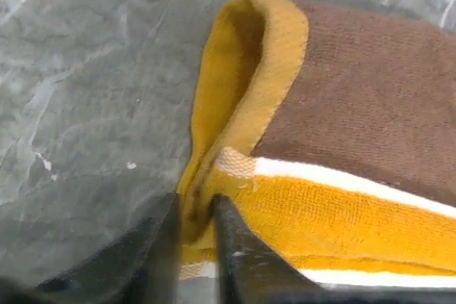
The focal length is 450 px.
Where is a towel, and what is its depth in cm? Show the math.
Location: (408, 158)
Opposite edges: (416, 278), (426, 22)
Apparent size = √((426 − 416)² + (278 − 22)²) = 256 px
Actual size ≈ 11.9 cm
Depth = focal length × actual size ÷ apparent size = 450 × 11.9 ÷ 256 = 20.9 cm
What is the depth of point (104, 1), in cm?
13.9
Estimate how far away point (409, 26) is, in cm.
18.7
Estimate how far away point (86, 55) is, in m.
0.140
